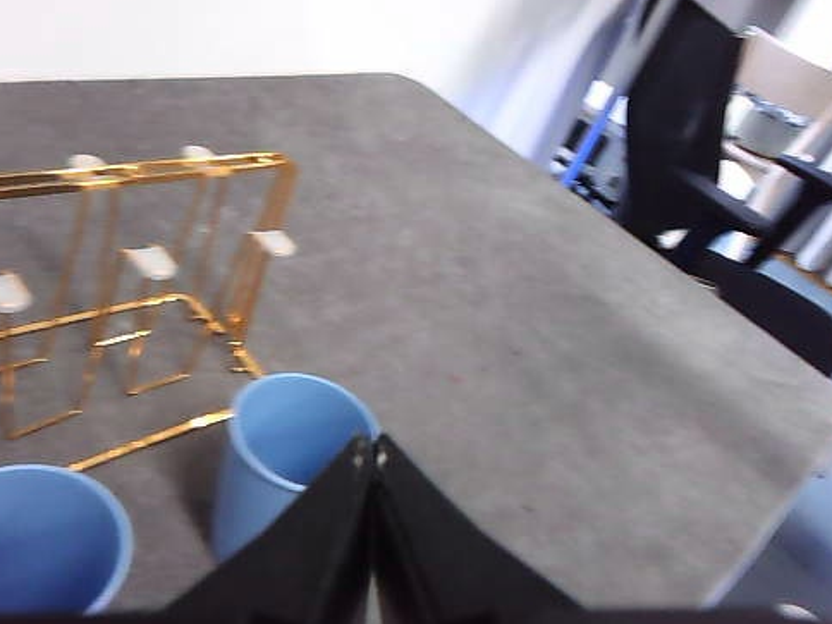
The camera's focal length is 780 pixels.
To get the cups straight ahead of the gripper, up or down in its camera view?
down
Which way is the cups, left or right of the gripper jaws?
left
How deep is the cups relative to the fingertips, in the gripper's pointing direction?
around 7.0 in
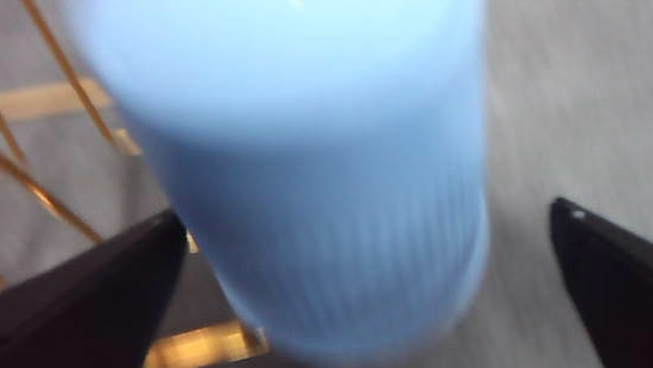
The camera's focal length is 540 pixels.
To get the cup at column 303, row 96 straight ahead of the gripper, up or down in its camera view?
up
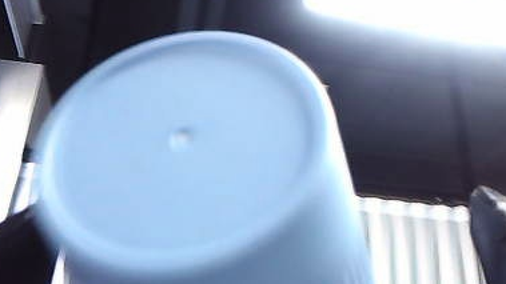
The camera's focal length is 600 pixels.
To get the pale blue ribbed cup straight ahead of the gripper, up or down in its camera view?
up
